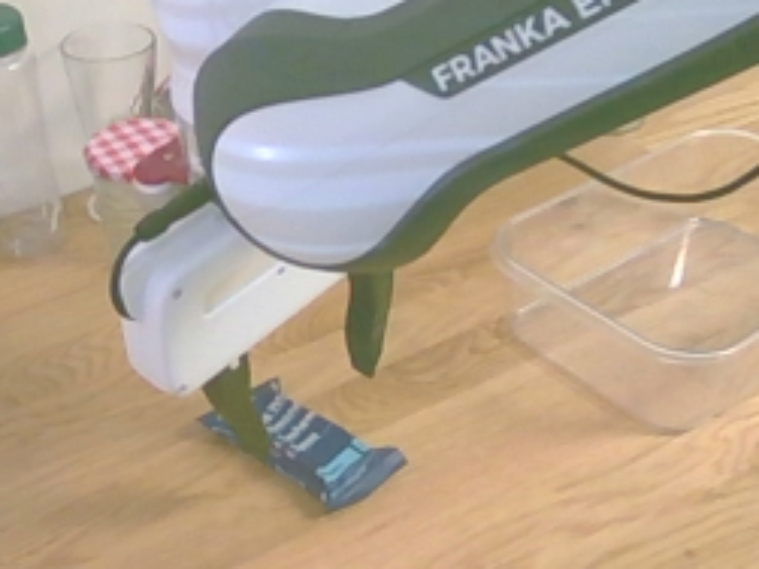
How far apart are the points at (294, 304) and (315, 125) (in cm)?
23.5
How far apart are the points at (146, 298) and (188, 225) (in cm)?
3.9
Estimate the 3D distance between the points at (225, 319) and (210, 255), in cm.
4.1
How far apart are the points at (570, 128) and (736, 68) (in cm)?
4.7
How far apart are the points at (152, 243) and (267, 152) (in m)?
0.156
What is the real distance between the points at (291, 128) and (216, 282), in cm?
18.8
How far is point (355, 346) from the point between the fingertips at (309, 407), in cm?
4.5
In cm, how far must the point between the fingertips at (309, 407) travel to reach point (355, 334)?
4.9
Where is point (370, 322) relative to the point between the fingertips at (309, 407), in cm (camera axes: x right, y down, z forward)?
3.3, -4.9, -1.9
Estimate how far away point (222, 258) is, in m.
0.551
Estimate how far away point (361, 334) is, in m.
0.685
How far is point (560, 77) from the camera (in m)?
0.336
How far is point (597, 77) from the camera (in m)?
0.332
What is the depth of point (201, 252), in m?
0.543
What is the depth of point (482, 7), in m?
0.334
